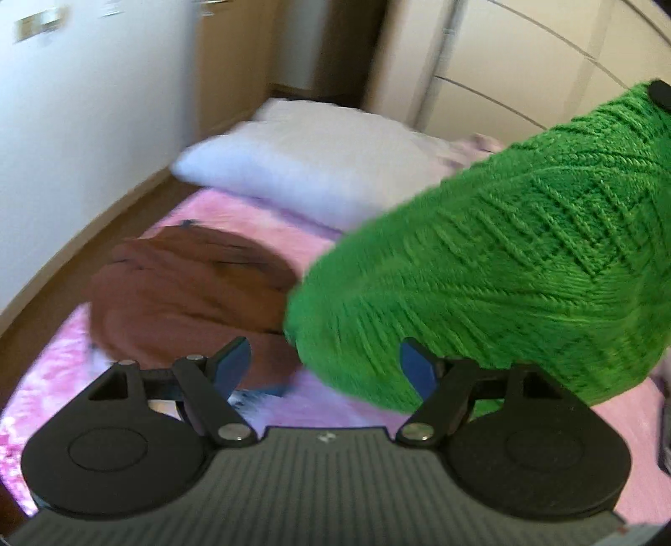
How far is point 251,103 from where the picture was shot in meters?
1.87

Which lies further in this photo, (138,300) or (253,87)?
(253,87)

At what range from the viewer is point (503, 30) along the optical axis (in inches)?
44.05

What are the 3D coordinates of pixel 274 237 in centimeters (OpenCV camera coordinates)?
(-11.4, -7.3, 67.1)

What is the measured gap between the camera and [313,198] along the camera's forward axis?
657 mm

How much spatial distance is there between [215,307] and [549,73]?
2.00 m

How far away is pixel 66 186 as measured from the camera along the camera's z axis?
990 mm

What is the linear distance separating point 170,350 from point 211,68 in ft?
5.38

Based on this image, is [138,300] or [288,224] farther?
[288,224]

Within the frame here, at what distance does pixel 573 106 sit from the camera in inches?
48.67

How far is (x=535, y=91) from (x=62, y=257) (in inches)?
104.47

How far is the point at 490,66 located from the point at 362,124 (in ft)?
3.69

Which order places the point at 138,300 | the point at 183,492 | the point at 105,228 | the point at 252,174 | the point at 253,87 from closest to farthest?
1. the point at 183,492
2. the point at 138,300
3. the point at 252,174
4. the point at 105,228
5. the point at 253,87

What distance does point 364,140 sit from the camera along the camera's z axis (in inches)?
31.89

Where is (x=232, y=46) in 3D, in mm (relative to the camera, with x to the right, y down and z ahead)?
(-546, -1291, 1398)

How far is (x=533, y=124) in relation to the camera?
4.644ft

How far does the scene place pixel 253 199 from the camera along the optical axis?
72.8 cm

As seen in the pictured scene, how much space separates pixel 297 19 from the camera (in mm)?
2056

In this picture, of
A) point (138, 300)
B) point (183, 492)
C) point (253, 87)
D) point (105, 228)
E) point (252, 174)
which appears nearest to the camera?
point (183, 492)

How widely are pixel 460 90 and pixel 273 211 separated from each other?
1.45 meters

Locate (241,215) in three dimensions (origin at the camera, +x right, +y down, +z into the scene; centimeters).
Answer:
(-19.7, -12.9, 69.4)

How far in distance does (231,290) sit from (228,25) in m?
1.66

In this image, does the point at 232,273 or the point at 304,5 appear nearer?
the point at 232,273
